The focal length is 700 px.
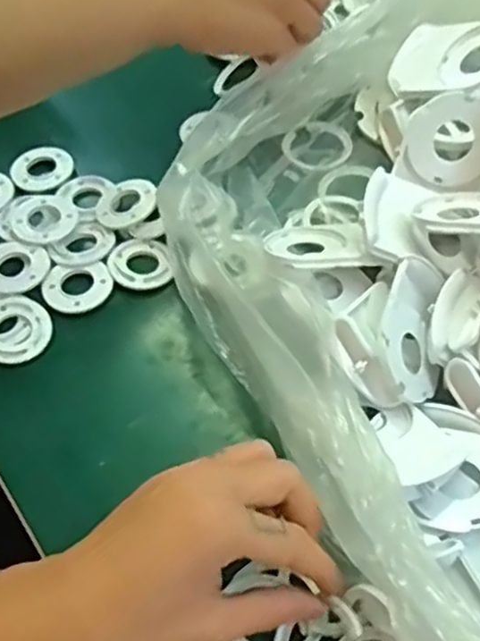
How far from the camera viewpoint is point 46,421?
0.408 m

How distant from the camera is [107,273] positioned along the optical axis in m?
0.462

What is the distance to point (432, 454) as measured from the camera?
0.342m

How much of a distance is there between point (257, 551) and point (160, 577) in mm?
41

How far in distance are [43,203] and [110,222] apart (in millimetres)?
52

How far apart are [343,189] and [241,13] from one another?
0.130 meters

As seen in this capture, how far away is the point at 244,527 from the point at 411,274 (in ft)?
0.615

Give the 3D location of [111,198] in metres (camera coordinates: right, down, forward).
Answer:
(-0.089, -0.083, 0.498)

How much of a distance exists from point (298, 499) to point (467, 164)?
0.799 feet

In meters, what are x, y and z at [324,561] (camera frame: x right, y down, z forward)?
(0.036, 0.105, 0.292)

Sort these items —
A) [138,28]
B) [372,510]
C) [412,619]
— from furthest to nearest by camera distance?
[138,28] → [372,510] → [412,619]

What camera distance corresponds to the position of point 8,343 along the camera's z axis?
434mm

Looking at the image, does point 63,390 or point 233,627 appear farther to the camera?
point 63,390

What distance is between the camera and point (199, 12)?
1.419 feet

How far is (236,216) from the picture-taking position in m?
0.485

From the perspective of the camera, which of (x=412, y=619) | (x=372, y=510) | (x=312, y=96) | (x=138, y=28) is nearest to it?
(x=412, y=619)

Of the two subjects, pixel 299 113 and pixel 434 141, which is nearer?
pixel 434 141

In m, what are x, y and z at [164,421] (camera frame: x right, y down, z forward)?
(-0.044, 0.059, 0.401)

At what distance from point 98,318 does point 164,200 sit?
8.5 cm

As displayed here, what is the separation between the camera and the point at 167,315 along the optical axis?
0.443 meters

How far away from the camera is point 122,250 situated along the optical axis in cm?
47.3

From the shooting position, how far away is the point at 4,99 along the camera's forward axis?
39.4 centimetres
